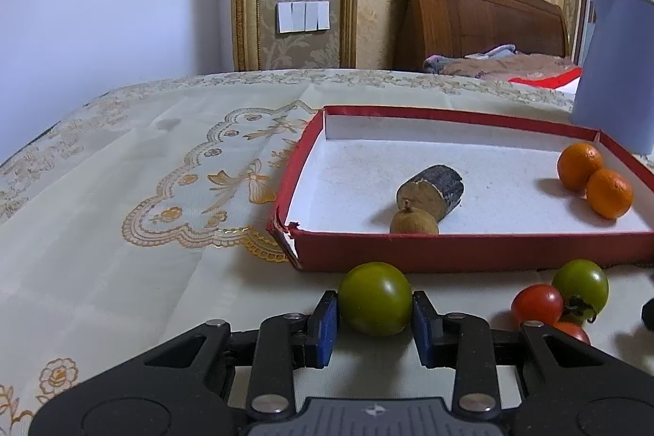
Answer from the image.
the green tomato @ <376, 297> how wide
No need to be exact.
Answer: 31 millimeters.
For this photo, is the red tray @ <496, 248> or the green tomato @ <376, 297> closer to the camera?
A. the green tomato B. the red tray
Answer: A.
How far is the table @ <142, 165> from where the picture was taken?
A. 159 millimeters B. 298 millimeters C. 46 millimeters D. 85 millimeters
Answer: B.
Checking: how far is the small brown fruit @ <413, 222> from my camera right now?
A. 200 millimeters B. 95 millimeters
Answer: A.
